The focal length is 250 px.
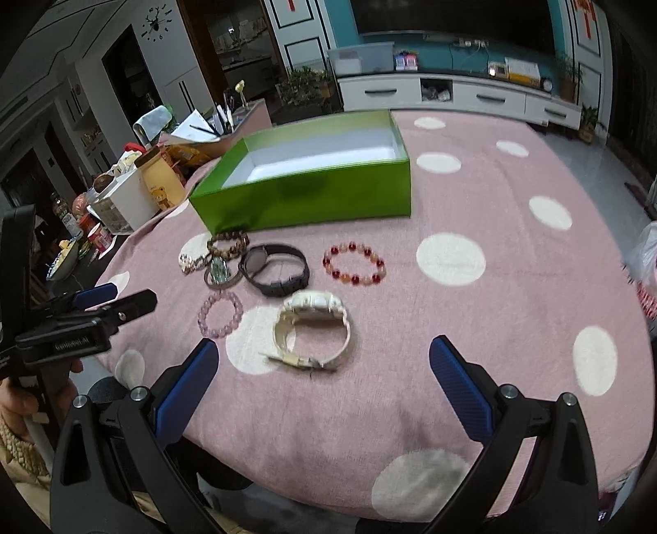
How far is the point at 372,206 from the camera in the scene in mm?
275

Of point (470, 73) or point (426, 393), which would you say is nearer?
point (426, 393)

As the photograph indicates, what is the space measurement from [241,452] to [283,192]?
0.259 metres

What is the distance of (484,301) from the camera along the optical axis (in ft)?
0.620

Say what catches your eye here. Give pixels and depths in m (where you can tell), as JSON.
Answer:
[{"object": "cream watch", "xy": [314, 325], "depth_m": 0.217}, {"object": "red bead bracelet", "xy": [354, 264]}]

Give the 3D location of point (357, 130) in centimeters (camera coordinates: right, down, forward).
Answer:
(5.6, -23.4, 38.8)

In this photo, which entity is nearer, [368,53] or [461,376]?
[461,376]

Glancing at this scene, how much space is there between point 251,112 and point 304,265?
0.508m

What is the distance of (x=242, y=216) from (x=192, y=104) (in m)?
2.915

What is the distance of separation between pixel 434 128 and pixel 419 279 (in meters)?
0.398

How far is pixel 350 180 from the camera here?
252mm

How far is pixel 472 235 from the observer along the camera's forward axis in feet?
0.786

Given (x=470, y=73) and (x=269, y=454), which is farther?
(x=470, y=73)

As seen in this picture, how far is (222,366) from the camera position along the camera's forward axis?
0.208 m

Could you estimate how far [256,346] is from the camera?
215mm

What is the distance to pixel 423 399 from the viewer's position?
6.06 inches

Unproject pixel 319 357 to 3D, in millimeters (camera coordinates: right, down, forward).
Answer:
(-4, 74, 196)

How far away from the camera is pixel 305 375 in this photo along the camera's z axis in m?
0.188
